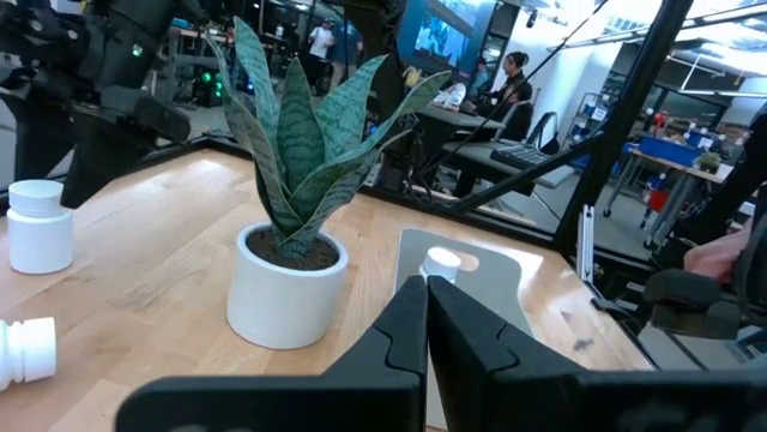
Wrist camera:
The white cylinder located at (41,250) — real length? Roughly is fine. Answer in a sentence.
The longest side of the white cylinder located at (41,250) is approximately 76 mm.
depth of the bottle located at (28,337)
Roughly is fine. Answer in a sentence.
The distance from the camera to the bottle located at (28,337) comes out to 226 mm.
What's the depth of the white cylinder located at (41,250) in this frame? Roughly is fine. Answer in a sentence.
The distance from the camera to the white cylinder located at (41,250) is 314 mm.
